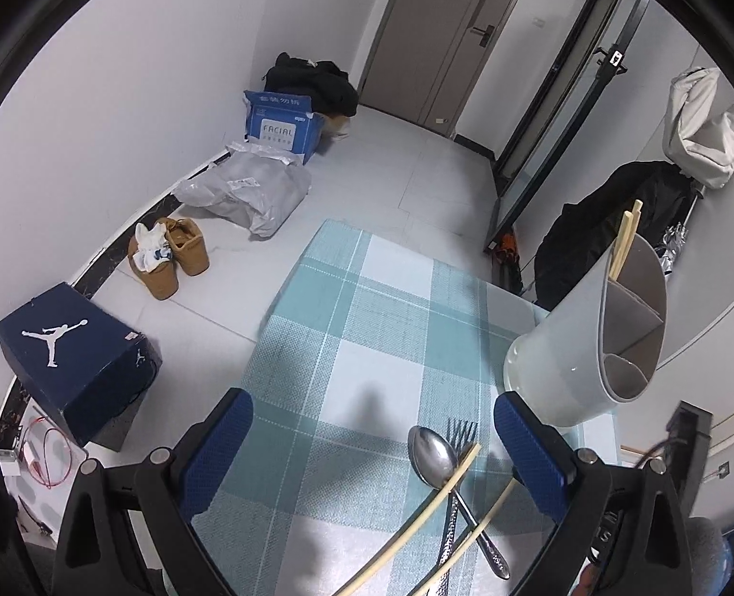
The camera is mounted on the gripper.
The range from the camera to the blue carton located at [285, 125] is 1029 mm.
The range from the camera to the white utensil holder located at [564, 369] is 186 mm.
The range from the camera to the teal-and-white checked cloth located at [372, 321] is 261 mm.
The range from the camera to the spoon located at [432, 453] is 194 mm.
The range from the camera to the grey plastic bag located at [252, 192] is 780 mm.
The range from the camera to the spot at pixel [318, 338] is 236 mm.
